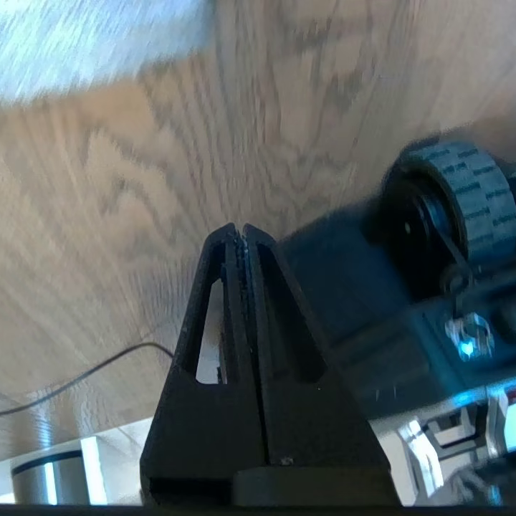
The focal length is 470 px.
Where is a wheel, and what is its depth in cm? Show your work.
Position in the image: (451, 167)
Endpoints: (418, 149), (515, 249)
Apparent span = sqrt((515 - 418)^2 + (249 - 149)^2) = 139 px
Actual span: about 12.9 cm
Depth = focal length * actual span / apparent span = 470 * 12.9 / 139 = 43.6 cm
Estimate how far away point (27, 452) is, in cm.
107.6
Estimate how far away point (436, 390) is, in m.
0.361
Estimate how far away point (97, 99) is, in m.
0.321
